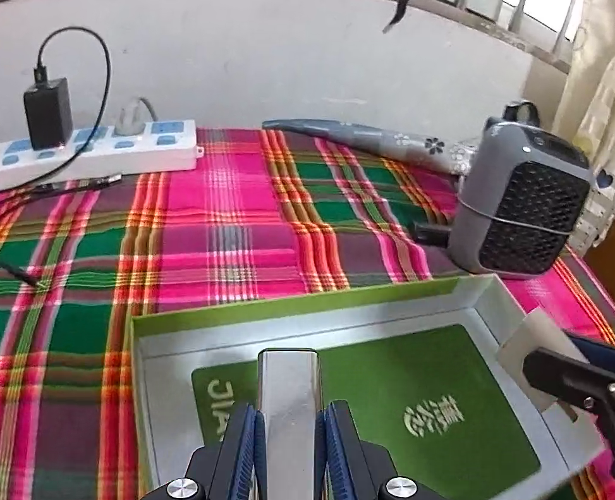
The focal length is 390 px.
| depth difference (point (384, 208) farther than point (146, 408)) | 20.0cm |
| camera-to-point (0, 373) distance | 16.5cm |
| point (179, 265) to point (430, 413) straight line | 18.7cm |
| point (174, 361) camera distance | 19.6cm |
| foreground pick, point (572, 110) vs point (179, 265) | Point (179, 265) |
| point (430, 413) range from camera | 20.1cm |
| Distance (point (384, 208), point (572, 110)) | 48.4cm |
